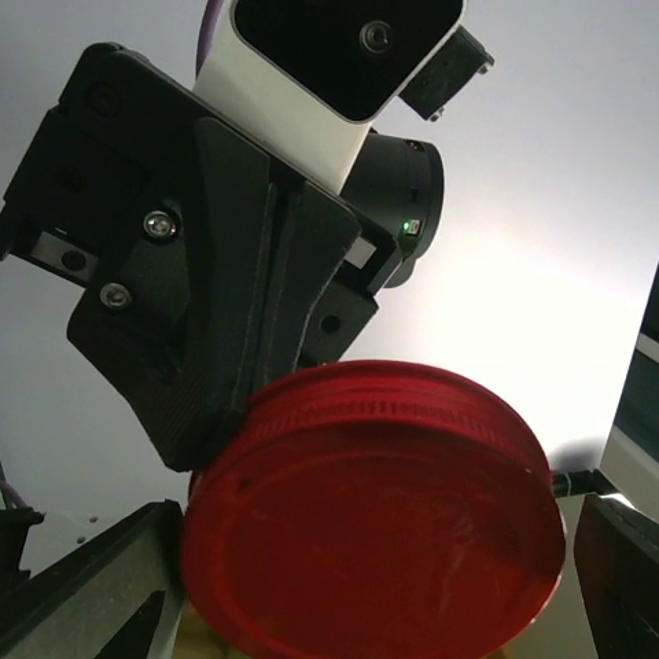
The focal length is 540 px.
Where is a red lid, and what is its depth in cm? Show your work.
Position in the image: (378, 521)
Edge pixels: (187, 510), (558, 510)
Apparent size = 558 - 187 = 371 px
Real size: about 5.6 cm
Depth = focal length * real size / apparent size = 540 * 5.6 / 371 = 8.2 cm
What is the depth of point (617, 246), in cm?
79.2
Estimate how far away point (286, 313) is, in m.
0.108
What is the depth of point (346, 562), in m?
0.084
